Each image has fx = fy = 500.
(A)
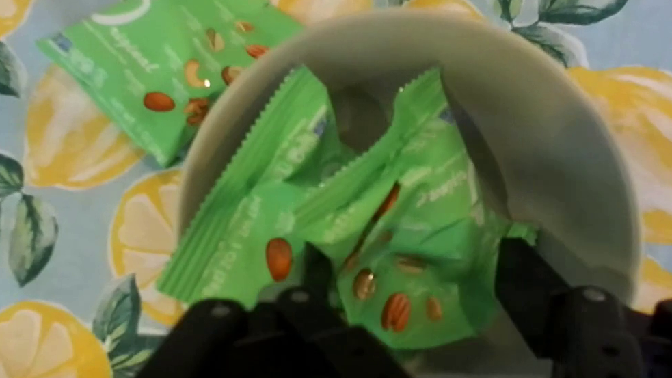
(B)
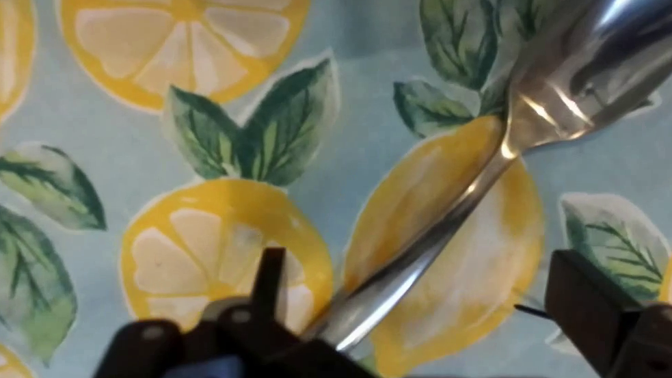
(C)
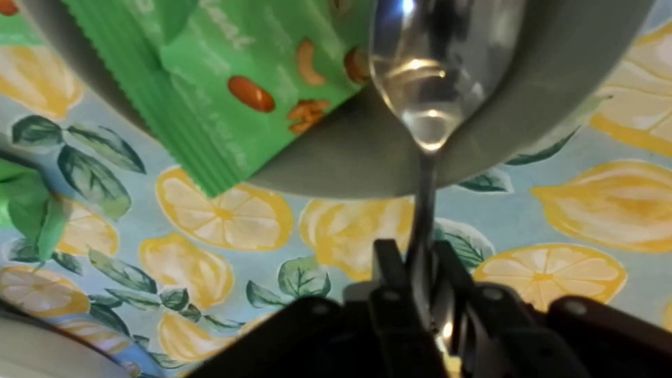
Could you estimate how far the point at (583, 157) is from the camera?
Somewhere near 21.9 cm.
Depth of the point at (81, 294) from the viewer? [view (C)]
It's 40.1 cm away.
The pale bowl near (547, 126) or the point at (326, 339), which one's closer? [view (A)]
I'd say the point at (326, 339).
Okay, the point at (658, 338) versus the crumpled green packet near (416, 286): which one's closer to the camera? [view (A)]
Pretty sure it's the point at (658, 338).
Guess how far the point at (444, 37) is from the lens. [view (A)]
The camera is 16.3 cm from the point at (444, 37).
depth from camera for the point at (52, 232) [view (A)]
I'd estimate 23.5 cm.
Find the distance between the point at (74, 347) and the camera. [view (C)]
The camera is 43.1 cm from the point at (74, 347).
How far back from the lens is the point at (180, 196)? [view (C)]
Roughly 28.4 cm from the viewpoint.
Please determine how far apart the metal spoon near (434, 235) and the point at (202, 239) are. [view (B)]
Best guess: 8.1 cm.
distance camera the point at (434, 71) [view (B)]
That's 16.3 cm.
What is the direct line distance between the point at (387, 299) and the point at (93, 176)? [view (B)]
That's roughly 11.0 cm.
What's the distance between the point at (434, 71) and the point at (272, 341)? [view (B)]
That's roughly 10.1 cm.
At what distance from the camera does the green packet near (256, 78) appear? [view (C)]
Looks like 13.9 cm.
